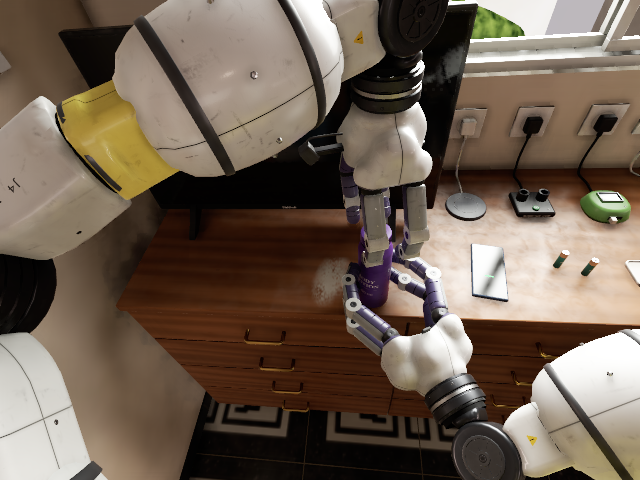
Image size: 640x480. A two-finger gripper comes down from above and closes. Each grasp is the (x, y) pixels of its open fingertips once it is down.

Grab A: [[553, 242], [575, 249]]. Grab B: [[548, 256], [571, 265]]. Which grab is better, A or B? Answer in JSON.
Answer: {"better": "B", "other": "misses"}

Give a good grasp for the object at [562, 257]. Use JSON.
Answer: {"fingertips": [[550, 255], [569, 266]]}

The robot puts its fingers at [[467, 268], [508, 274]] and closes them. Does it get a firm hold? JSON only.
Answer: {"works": true}

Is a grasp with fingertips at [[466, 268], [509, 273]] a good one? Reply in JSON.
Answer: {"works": true}

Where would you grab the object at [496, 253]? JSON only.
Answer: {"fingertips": [[466, 267], [509, 274]]}

